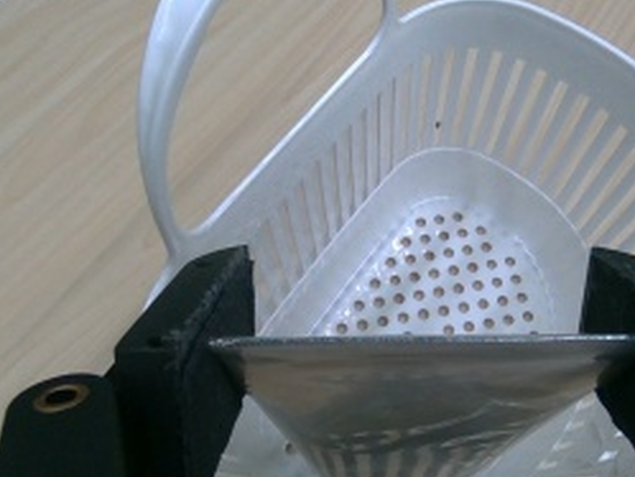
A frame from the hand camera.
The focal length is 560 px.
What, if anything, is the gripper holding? A shiny silvery packet
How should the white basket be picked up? Grip it by its looped handle and lift it gently, keeping it level.
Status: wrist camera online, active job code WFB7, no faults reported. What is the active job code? WFB7
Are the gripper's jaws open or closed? Open, spread wide apart
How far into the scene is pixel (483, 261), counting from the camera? 23.3 centimeters.
